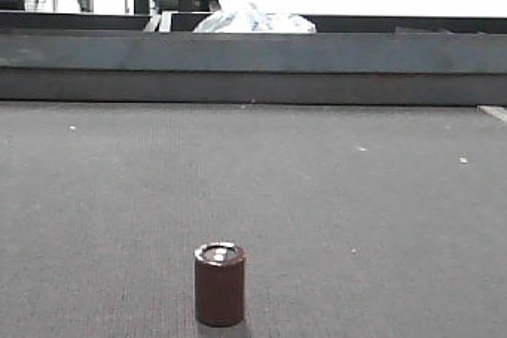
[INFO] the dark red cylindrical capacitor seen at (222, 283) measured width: 2.8 cm
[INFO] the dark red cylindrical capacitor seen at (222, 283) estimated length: 4.8 cm
